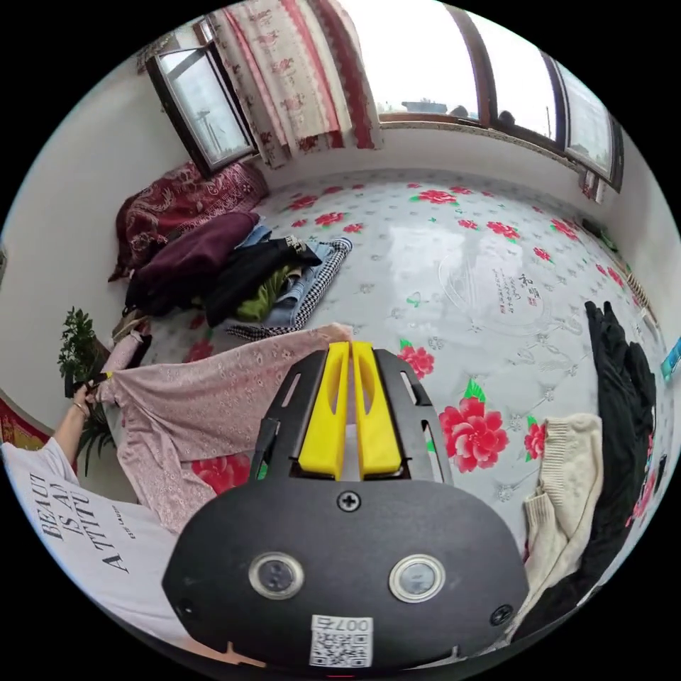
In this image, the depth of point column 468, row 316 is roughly 39 centimeters.
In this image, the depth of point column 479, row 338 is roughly 36 centimeters.
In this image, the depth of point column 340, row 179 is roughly 100 centimeters.
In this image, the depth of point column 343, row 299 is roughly 49 centimeters.
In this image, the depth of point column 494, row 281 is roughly 42 centimeters.
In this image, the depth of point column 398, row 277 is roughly 49 centimeters.
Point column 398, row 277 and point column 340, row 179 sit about 103 centimeters from each other.
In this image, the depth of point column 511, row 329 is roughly 35 centimeters.
